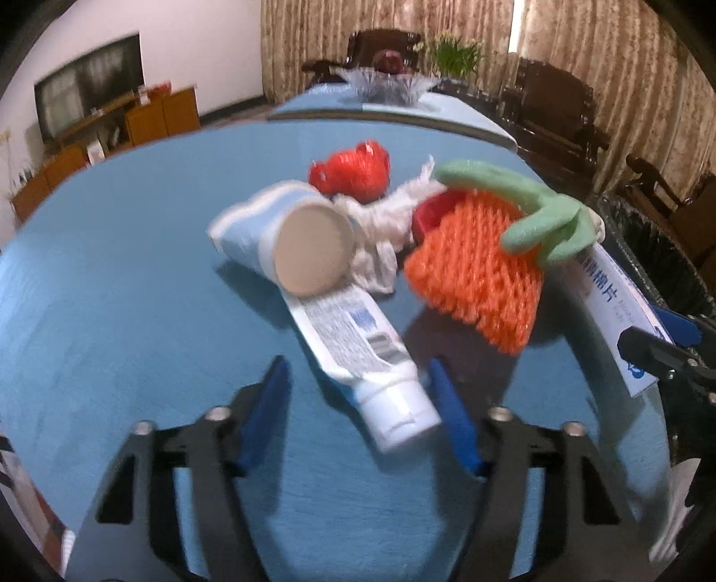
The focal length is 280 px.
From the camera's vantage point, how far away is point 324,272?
14.3cm

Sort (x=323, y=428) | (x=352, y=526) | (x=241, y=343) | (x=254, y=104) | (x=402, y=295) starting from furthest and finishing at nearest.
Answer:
(x=254, y=104)
(x=402, y=295)
(x=241, y=343)
(x=323, y=428)
(x=352, y=526)

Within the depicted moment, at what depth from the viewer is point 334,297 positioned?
0.463 feet

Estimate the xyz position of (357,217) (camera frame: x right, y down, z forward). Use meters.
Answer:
(-0.001, -0.045, 0.159)

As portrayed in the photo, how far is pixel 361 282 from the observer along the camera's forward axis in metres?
0.155

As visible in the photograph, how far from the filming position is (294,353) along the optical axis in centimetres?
13.4

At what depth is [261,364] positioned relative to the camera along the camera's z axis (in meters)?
0.128

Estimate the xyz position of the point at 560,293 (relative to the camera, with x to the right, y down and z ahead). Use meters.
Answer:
(0.152, 0.000, 0.169)

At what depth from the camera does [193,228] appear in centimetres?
20.3

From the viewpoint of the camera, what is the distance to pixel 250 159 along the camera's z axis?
0.988ft

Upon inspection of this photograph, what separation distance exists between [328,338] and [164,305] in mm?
118

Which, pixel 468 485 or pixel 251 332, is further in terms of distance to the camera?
pixel 251 332

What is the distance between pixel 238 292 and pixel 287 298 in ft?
0.138

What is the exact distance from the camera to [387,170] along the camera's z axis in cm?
23.0

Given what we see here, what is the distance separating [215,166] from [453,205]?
11.80 inches

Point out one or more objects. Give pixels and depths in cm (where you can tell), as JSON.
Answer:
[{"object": "crumpled white tissue", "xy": [381, 224], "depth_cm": 16.2}, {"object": "blue worktop", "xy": [112, 291]}, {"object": "tipped paper cup", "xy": [287, 237], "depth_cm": 12.6}, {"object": "white tube", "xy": [358, 354], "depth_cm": 11.4}, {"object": "red wrapper", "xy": [349, 173], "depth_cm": 19.9}, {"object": "orange foam net", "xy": [475, 269]}]

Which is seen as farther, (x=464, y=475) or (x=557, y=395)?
(x=557, y=395)

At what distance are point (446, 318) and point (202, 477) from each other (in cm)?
13.9
